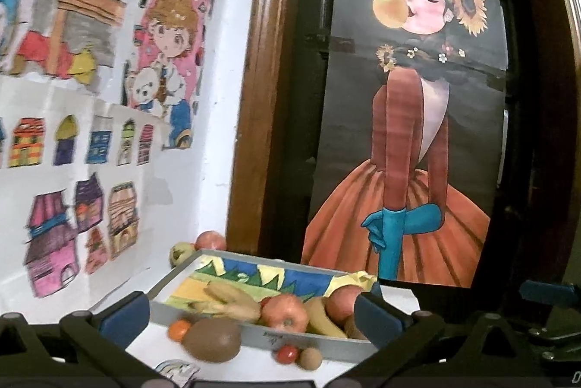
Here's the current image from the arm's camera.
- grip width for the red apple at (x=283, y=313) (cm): 5.8
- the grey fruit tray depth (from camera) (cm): 60.1
